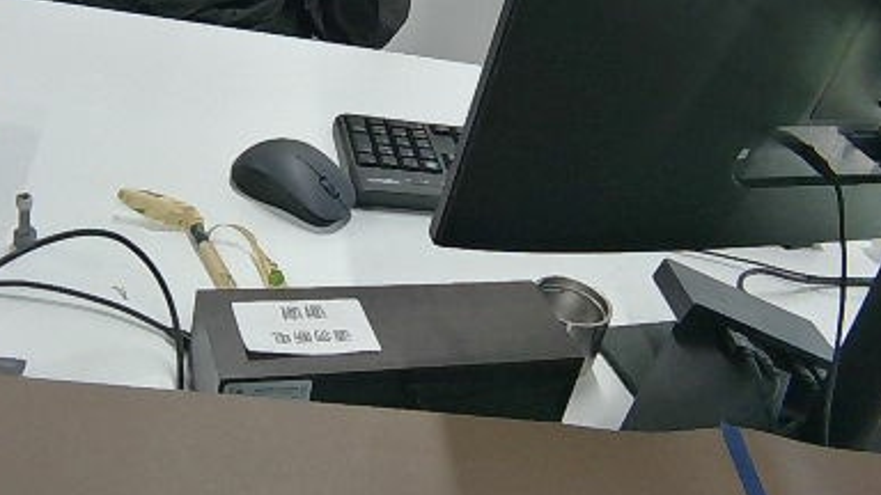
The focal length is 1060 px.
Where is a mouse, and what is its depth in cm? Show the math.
Position in the image: (283, 173)
Endpoints: (240, 152), (352, 205)
Size in the image = √((352 − 240)² + (205 − 152)²) = 124 px
True size ≈ 10.1 cm
Distance = focal length × true size / size in the image = 1060 × 10.1 / 124 = 86.3 cm
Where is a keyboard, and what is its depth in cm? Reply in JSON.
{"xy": [395, 161], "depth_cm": 91.4}
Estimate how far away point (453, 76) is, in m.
1.143
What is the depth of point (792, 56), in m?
0.582
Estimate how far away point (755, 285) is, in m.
0.885
